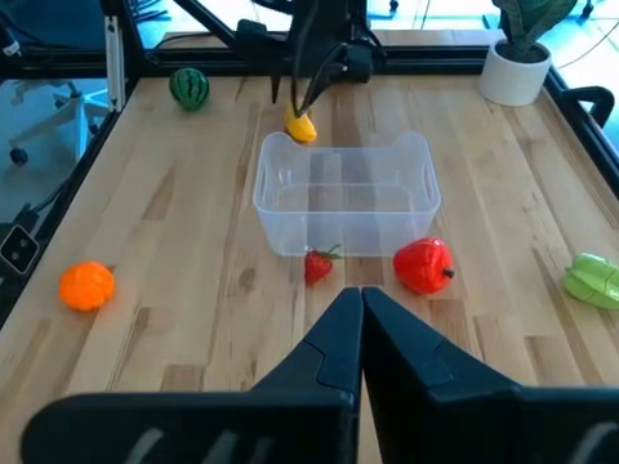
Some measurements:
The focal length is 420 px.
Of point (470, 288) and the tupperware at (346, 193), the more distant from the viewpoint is the tupperware at (346, 193).
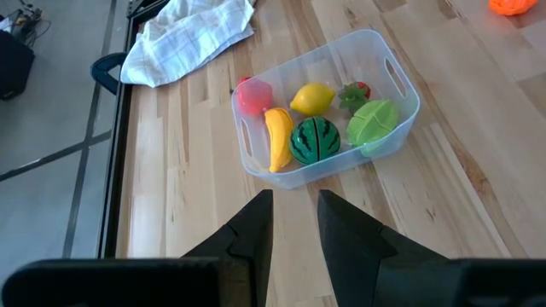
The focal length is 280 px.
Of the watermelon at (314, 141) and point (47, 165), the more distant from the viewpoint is point (47, 165).
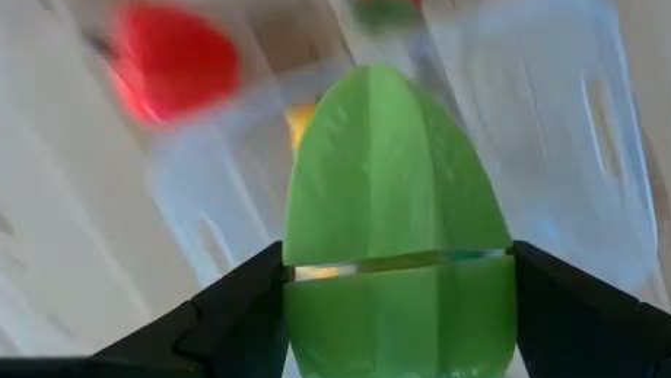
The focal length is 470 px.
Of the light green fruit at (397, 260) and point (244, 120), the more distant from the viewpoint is point (244, 120).
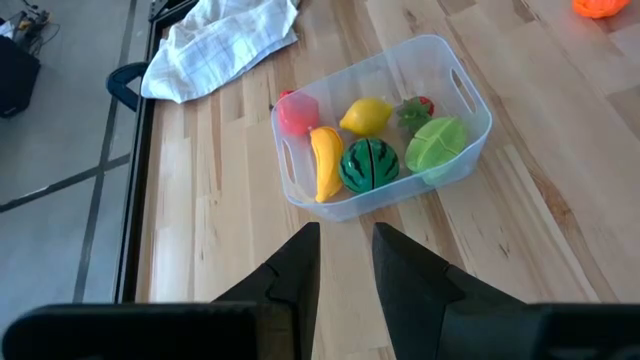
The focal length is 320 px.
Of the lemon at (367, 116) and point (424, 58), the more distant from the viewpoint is point (424, 58).
